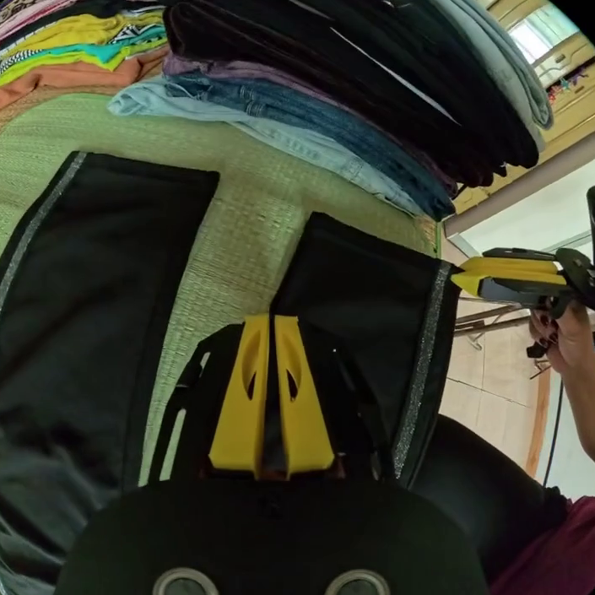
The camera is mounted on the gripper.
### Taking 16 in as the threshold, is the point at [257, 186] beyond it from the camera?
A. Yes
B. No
B.

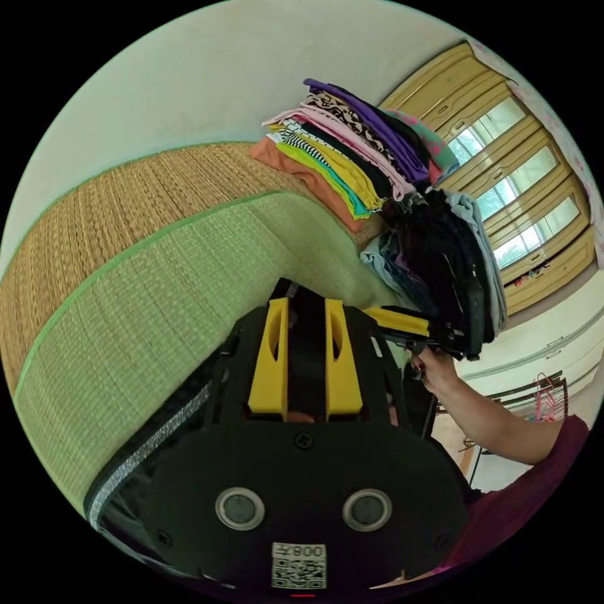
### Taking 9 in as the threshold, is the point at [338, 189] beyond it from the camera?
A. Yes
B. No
A.

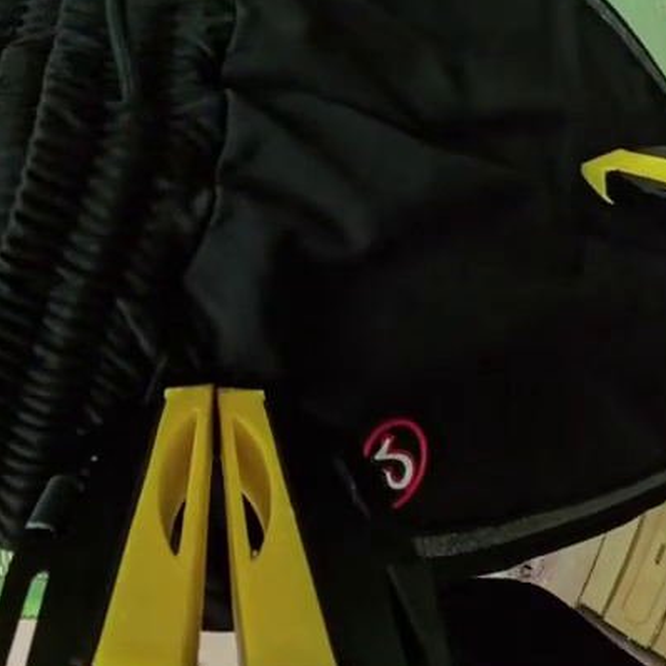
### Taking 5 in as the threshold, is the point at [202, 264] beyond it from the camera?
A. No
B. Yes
B.

